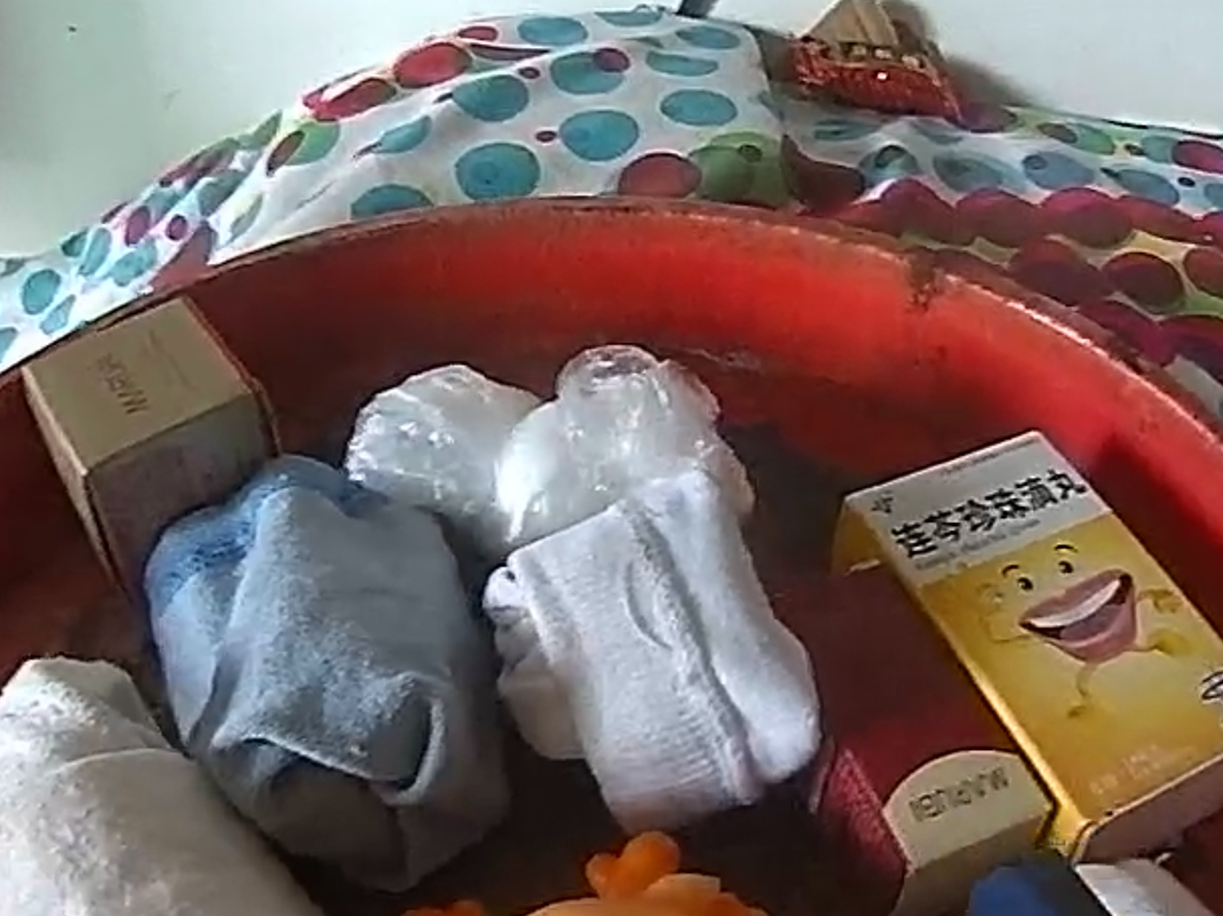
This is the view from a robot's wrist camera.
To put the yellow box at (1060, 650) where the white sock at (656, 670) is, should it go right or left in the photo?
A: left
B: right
A: left
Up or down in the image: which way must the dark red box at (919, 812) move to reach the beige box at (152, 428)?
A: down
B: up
B: up
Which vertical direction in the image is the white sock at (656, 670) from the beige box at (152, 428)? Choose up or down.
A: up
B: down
B: down
